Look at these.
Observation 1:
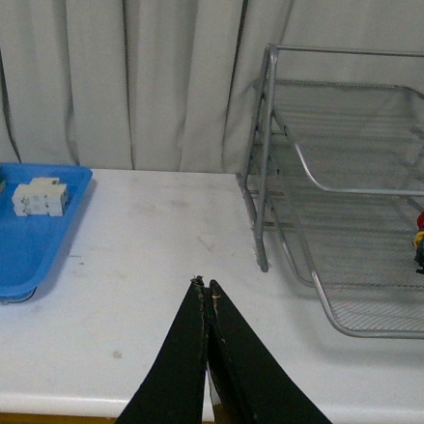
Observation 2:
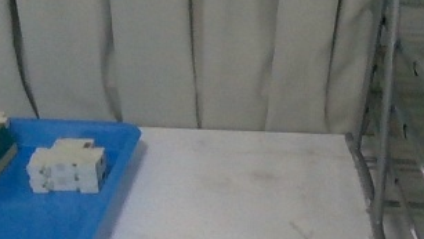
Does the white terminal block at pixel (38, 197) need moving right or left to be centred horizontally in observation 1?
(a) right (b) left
a
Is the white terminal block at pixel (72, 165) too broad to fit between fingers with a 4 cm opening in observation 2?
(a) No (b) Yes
b
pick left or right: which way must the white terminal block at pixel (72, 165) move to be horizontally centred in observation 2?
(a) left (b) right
b
